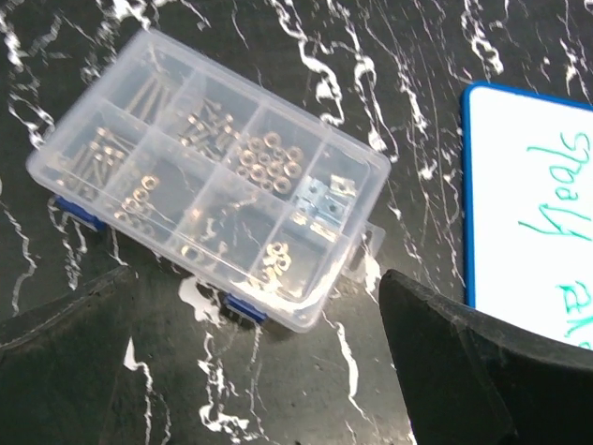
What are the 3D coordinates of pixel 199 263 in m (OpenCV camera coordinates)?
(-0.059, 0.025, 0.240)

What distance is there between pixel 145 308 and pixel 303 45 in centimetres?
25.5

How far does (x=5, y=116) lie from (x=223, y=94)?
0.539ft

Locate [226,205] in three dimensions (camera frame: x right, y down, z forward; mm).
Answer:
(-45, -11, 258)

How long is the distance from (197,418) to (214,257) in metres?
0.104

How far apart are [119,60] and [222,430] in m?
0.250

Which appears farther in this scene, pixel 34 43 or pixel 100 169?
pixel 34 43

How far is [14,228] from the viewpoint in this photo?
0.846 ft

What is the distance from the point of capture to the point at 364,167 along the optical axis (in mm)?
281

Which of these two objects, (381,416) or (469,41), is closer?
(381,416)

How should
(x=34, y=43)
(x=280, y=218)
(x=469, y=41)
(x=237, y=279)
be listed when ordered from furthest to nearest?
(x=469, y=41), (x=34, y=43), (x=280, y=218), (x=237, y=279)

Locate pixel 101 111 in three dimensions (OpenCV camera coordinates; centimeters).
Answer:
(-12.5, -7.1, 24.9)

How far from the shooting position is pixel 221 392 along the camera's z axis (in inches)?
10.09

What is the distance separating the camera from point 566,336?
12.53 inches

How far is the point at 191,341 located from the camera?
26.2cm

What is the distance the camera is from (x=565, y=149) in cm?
37.9

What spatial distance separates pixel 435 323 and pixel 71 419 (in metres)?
0.093

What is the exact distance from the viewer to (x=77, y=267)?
260mm

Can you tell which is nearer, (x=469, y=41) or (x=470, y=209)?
(x=470, y=209)

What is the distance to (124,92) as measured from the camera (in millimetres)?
259

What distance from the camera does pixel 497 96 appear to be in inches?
14.98

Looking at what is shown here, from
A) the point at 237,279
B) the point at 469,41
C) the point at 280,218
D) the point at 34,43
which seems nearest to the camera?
the point at 237,279

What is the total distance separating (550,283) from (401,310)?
0.860 ft
